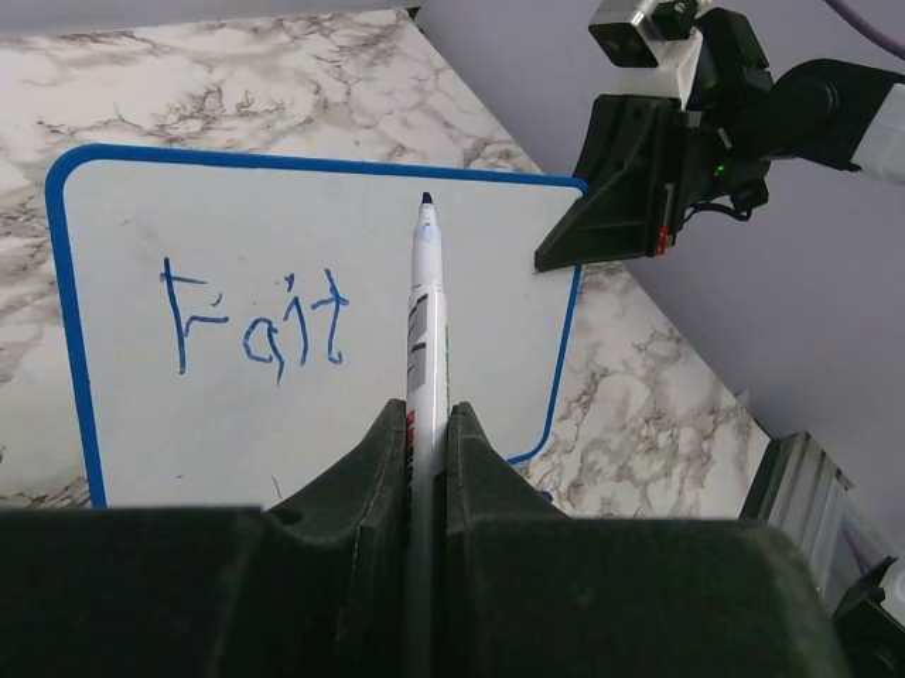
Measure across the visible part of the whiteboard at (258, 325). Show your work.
True size ≈ 29.7 cm
Edges: (65, 325), (569, 325)
Size in pixels = 569 − 65 = 504 px
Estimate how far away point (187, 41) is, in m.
0.494
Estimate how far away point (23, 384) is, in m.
0.311
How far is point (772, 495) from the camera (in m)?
0.622
